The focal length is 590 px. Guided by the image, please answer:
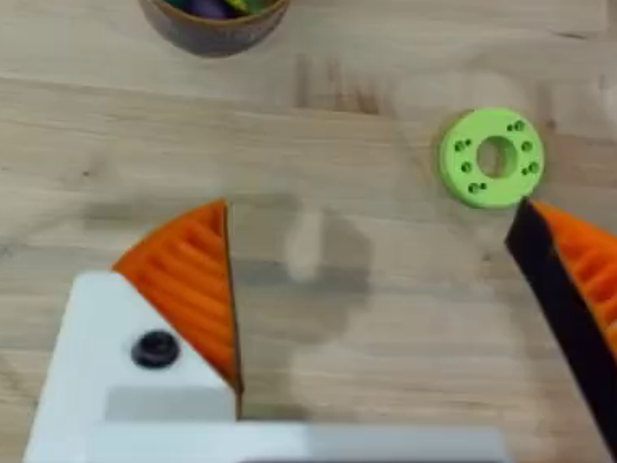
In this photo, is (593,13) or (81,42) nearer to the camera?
(81,42)

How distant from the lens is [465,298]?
0.556 m

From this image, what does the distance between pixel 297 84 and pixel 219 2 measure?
113 millimetres

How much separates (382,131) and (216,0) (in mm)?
193

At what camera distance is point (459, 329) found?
55.2 centimetres

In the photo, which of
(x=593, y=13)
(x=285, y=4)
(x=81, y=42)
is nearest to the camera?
(x=285, y=4)

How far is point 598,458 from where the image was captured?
569mm

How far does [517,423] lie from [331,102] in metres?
0.331

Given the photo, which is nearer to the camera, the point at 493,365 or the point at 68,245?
the point at 68,245

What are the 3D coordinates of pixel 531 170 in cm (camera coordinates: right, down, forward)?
(19.7, -5.5, 55.8)

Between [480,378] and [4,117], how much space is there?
18.87 inches

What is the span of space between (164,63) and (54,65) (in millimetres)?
97

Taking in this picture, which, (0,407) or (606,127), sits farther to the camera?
(606,127)

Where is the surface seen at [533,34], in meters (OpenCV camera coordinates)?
(0.212, -0.188, 0.594)

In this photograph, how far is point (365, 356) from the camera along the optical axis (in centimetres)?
53.3

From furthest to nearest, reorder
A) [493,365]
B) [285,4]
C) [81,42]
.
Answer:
[493,365], [81,42], [285,4]

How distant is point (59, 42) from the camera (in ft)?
1.637

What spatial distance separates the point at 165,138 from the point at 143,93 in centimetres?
4.6

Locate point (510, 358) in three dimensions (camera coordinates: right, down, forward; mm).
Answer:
(179, 114, 560)

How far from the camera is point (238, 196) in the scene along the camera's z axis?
0.521m

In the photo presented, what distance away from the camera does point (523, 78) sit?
1.927ft

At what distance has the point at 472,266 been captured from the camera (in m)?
0.560

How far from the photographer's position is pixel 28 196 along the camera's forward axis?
0.481m
